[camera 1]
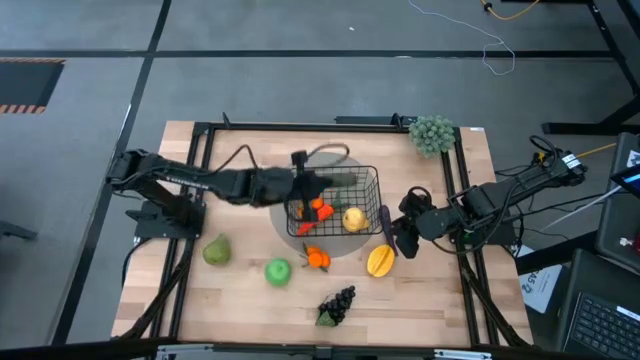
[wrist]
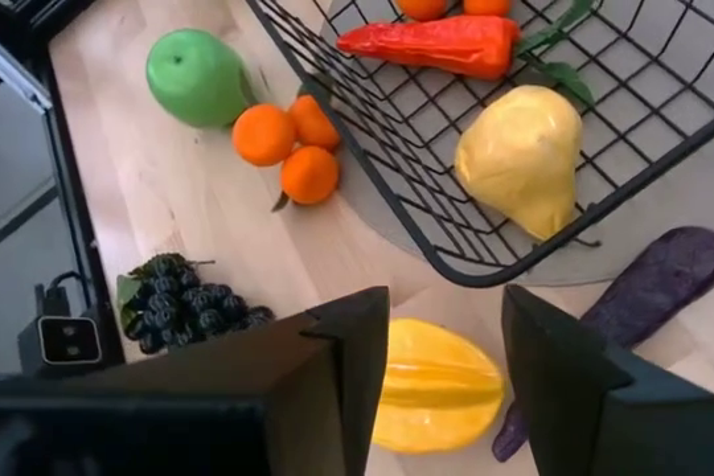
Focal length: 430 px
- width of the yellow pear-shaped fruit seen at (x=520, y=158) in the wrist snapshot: 6.5 cm
